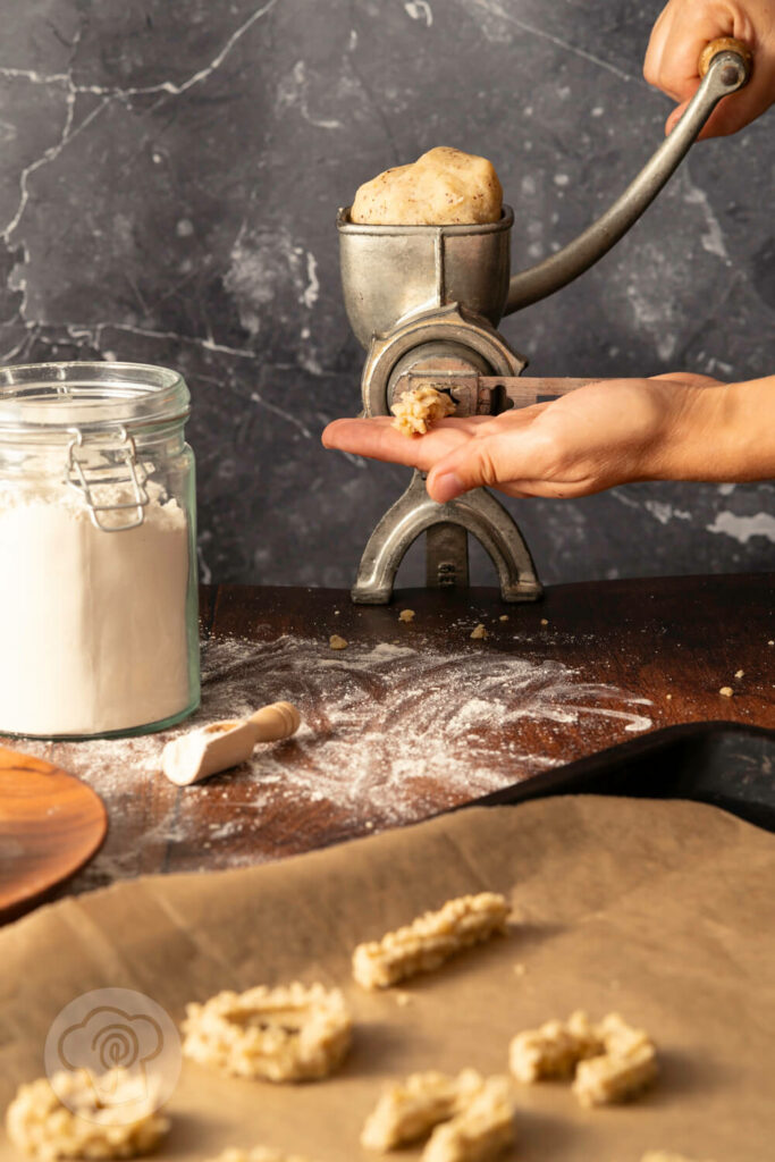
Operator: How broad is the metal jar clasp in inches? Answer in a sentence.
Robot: The metal jar clasp measures 1.1 inches across.
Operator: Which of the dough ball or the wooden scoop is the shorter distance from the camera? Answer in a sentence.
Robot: In the comparison between the dough ball and the wooden scoop, the closer to the camera is the wooden scoop.
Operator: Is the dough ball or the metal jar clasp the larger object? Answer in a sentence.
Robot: Between the metal jar clasp and the dough ball, the physically larger object is the dough ball.
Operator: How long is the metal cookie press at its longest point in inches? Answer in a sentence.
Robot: From one end to the other, the metal cookie press is roughly 13.3 inches.
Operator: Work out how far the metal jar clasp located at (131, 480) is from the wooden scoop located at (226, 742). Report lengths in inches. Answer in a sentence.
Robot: Measured point to point, the metal jar clasp located at (131, 480) and the wooden scoop located at (226, 742) are 4.6 inches apart.
